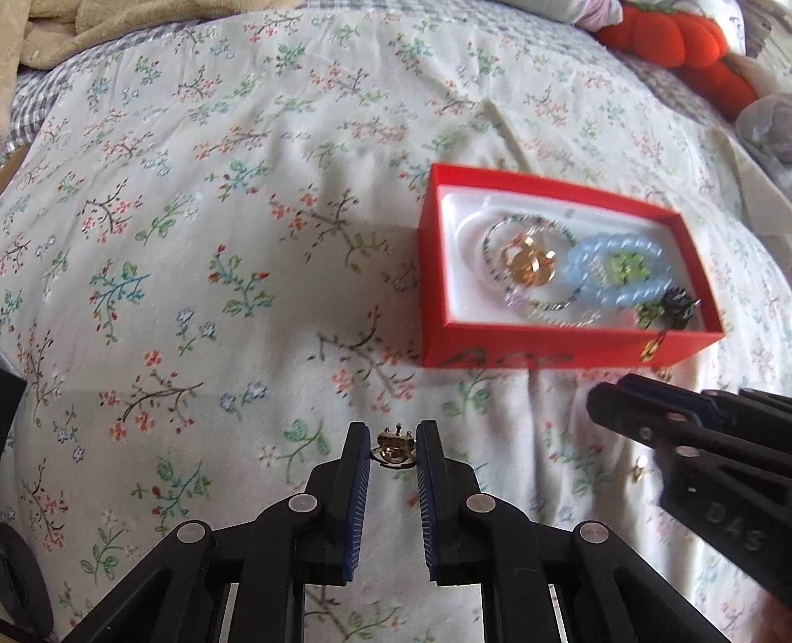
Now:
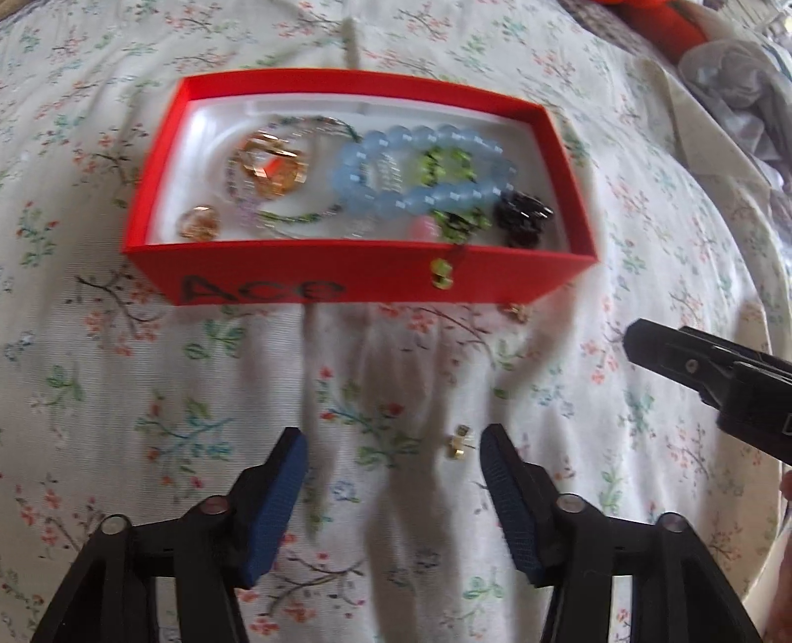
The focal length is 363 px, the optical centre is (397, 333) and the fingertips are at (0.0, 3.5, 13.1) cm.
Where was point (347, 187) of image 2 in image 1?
[580, 283]
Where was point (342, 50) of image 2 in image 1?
[501, 138]
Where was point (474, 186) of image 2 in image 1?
[652, 283]
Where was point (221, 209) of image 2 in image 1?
[485, 292]
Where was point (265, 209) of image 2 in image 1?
[532, 298]
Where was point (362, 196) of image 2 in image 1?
[593, 291]
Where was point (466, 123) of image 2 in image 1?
[633, 227]
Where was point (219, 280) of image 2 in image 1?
[494, 351]
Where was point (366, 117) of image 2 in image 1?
[572, 221]
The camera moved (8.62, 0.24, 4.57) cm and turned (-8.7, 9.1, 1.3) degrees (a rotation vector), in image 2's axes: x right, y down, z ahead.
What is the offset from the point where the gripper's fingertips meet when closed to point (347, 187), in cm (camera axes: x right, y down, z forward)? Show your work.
Same point in image 1: (580, 283)
Lens distortion: too large to triangulate
Estimated depth ≈ 13.3 cm
Right of the camera ≈ -2.0 cm
Down from the camera ≈ -5.7 cm
From the fingertips = (right, down, depth) − fingertips = (-2.0, -5.7, 13.3) − (0.0, 3.5, 13.1) = (-2.0, -9.2, 0.2) cm
Would the fingertips close on that exact spot? no
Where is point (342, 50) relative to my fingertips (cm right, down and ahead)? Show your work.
Same point in image 1: (501, 138)
Lens distortion: too large to triangulate
Estimated depth ≈ 21.2 cm
Right of the camera ≈ -4.2 cm
Down from the camera ≈ -21.5 cm
From the fingertips = (right, down, depth) − fingertips = (-4.2, -21.5, 21.2) − (0.0, 3.5, 13.1) = (-4.2, -25.0, 8.1) cm
Would the fingertips close on that exact spot? no
